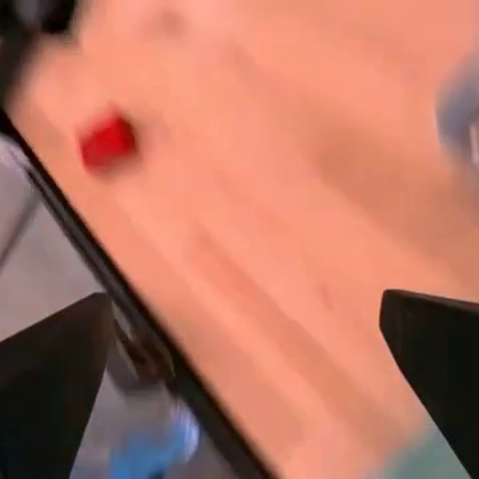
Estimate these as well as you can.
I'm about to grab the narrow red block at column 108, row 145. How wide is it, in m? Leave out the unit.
0.040
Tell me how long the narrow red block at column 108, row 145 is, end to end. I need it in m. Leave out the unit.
0.057
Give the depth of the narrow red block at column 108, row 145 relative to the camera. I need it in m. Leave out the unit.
0.426
